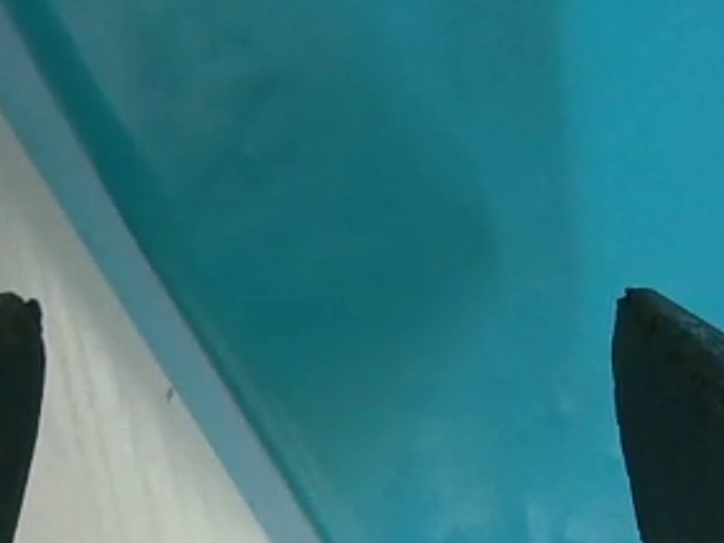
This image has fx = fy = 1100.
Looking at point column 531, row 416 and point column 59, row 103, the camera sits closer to point column 59, row 103.
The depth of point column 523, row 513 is 7 inches.
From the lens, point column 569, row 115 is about 6 inches away.
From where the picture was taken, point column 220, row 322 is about 6 inches away.
